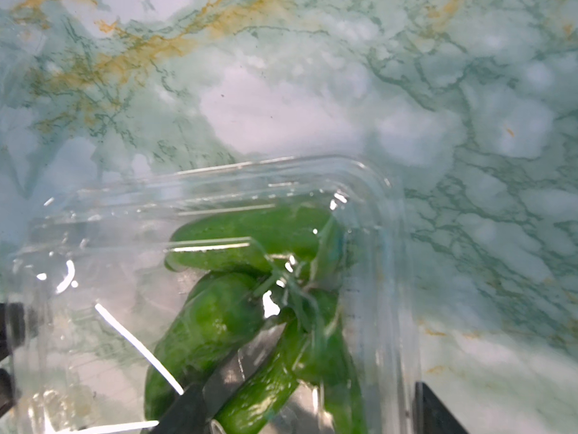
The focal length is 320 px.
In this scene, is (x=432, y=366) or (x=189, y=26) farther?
(x=189, y=26)

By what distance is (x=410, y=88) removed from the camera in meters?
0.13

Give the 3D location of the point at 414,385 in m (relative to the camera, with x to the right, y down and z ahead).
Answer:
(0.051, 0.063, 0.126)

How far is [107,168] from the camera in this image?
0.592ft

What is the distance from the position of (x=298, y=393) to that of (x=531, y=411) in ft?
0.29

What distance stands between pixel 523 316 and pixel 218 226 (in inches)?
4.86

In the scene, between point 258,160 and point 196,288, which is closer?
point 196,288

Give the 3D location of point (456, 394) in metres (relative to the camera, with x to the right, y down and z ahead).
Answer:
(0.067, 0.067, 0.125)

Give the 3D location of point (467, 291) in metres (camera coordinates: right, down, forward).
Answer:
(0.071, 0.028, 0.124)

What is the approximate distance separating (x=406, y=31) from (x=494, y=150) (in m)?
0.06

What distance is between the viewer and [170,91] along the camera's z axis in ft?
0.55

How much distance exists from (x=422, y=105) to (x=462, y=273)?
65mm

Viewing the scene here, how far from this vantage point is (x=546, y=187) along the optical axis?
116mm

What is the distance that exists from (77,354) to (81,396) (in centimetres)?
2.2

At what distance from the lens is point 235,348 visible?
120 millimetres

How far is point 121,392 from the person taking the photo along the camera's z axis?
175 millimetres

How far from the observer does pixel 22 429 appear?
0.651 ft

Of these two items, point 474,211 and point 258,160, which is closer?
point 474,211

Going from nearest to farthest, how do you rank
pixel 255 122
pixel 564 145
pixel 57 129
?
pixel 564 145 < pixel 255 122 < pixel 57 129

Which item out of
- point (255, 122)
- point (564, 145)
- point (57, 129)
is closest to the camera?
point (564, 145)

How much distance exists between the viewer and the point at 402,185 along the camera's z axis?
0.433 ft

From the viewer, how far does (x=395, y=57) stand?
5.23 inches

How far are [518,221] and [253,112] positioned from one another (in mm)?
119
